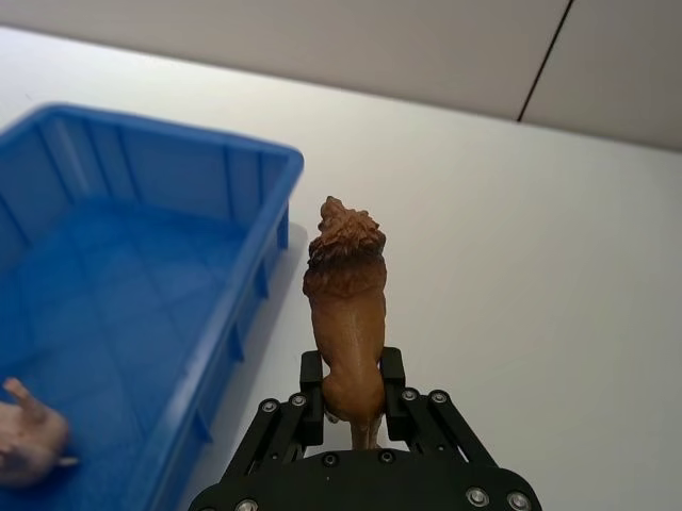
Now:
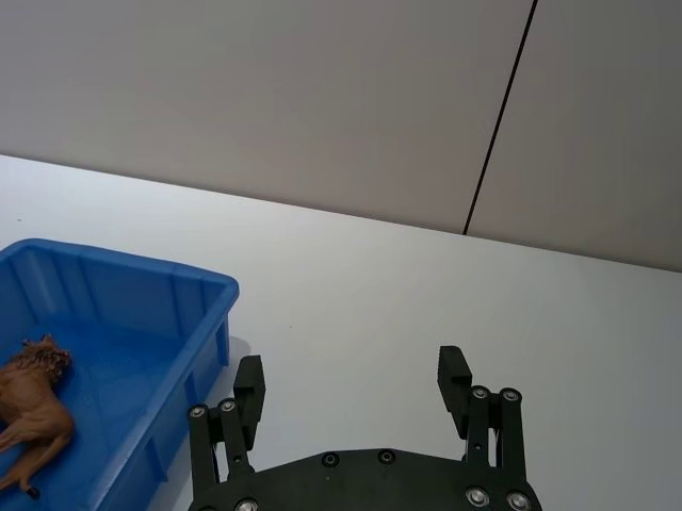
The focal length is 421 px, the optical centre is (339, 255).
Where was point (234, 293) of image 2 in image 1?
[299, 167]
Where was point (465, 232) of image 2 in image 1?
[519, 118]
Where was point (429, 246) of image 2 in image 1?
[484, 133]
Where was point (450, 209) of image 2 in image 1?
[507, 91]
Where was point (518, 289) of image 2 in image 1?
[582, 179]
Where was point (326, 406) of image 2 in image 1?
[394, 291]
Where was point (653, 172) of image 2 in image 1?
out of view
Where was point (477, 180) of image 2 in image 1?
[544, 56]
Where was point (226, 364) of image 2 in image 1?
[285, 247]
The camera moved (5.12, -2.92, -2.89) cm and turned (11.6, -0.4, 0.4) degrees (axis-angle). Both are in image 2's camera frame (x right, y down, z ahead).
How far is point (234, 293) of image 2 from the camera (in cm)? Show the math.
Match in image 1: (299, 167)
Lens distortion: small
Without the rotation = (299, 167) rotated by (-11.6, 0.4, -0.4) degrees = (302, 254)
Parallax in x = 302 - 234 = 68 px
Pixels from centre = 302 - 339 = -37 px
Depth = (focal length * move right - pixels from centre * move ahead) / parallax = (421 * 5.12 - (-37) * (-2.89)) / 68 = (2155.52 - 106.93) / 68 = 2048.59 / 68 = 30.1 cm
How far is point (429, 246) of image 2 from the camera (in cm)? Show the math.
Match in image 1: (484, 133)
Lens distortion: small
Without the rotation = (484, 133) rotated by (-11.6, 0.4, -0.4) degrees = (481, 220)
Parallax in x = 481 - 429 = 52 px
Pixels from centre = 481 - 339 = 142 px
Depth = (focal length * move right - pixels from centre * move ahead) / parallax = (421 * 5.12 - 142 * (-2.89)) / 52 = (2155.52 - (-410.38)) / 52 = 2565.9 / 52 = 49.3 cm
